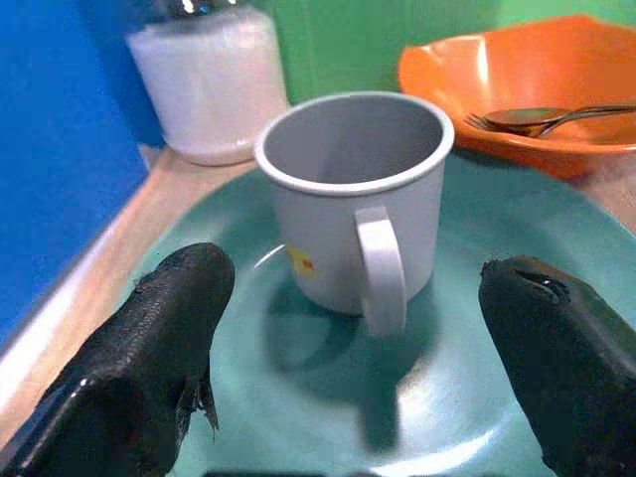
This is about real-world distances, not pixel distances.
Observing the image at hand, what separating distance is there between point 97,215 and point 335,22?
233mm

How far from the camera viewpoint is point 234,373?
0.597ft

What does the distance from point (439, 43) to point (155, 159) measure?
0.241 metres

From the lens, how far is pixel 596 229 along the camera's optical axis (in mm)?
187

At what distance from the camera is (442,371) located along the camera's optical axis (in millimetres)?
176

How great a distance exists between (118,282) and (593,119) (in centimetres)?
31.9

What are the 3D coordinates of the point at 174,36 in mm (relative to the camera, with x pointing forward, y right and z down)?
(258, -93, -131)

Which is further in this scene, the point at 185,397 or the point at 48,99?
the point at 48,99

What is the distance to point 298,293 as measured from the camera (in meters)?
0.211

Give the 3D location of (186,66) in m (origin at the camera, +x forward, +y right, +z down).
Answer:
(0.266, -0.088, -0.115)

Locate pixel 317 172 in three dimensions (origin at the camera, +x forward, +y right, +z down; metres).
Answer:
(0.204, -0.001, -0.034)

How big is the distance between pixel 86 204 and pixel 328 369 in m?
0.195

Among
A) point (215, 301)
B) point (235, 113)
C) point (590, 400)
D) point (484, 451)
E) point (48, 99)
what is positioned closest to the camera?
point (590, 400)

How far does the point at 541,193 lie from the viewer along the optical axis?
0.208 meters

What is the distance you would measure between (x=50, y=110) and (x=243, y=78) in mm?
121

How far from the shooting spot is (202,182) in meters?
0.306

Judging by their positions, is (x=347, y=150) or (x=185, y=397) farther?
(x=347, y=150)

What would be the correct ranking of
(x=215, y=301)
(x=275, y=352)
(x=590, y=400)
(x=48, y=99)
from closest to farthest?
(x=590, y=400)
(x=215, y=301)
(x=275, y=352)
(x=48, y=99)

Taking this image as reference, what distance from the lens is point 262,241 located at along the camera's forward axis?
230mm

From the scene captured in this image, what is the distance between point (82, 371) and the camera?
0.188 ft

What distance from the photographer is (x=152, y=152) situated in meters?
0.328

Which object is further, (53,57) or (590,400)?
(53,57)
